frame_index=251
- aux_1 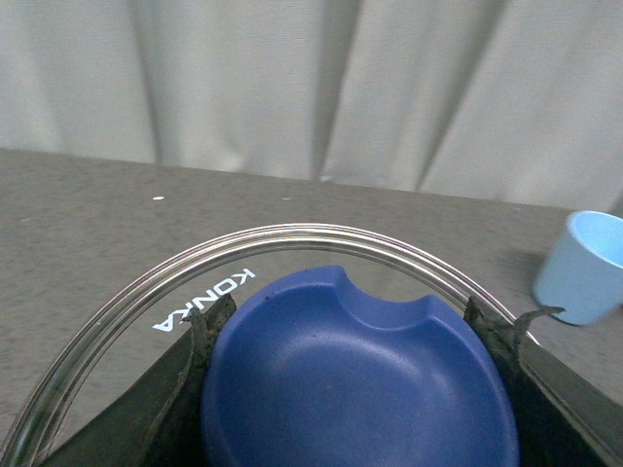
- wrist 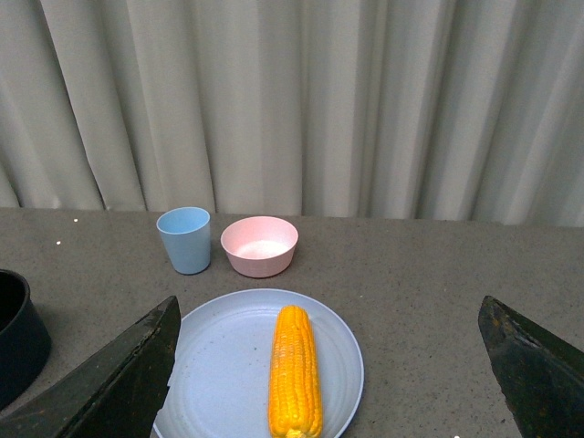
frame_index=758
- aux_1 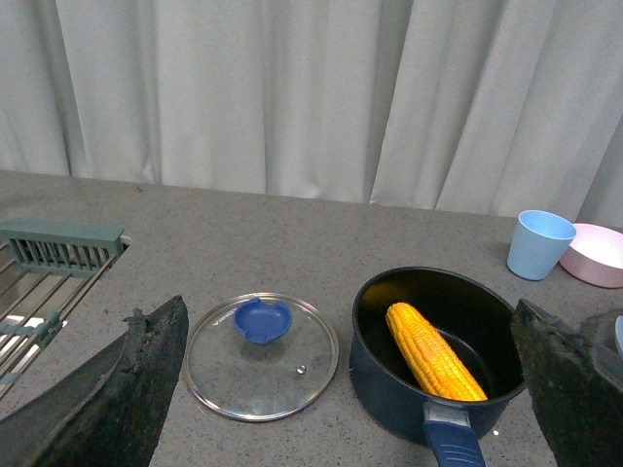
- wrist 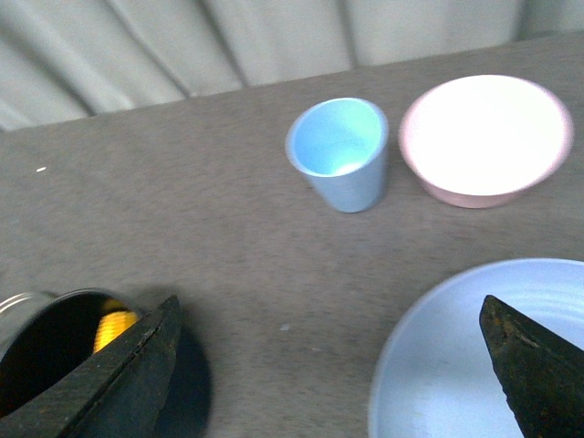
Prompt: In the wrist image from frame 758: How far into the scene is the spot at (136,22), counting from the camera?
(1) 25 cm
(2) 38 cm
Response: 2

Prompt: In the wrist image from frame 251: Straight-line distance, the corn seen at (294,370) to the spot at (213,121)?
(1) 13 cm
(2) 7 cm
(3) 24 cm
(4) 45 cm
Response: 4

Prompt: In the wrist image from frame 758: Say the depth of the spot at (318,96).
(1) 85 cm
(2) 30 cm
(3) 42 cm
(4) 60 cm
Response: 3

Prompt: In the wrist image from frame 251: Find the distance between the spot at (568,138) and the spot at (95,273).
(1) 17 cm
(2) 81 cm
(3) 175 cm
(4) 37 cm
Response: 2

